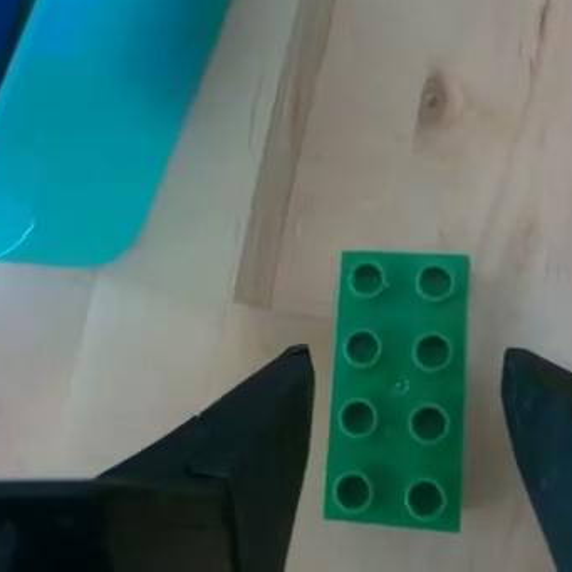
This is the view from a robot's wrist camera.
> Compare the green eight-stud brick located at (395, 465) and the teal bin located at (37, 197): which is nearer the fingertips?
The green eight-stud brick.
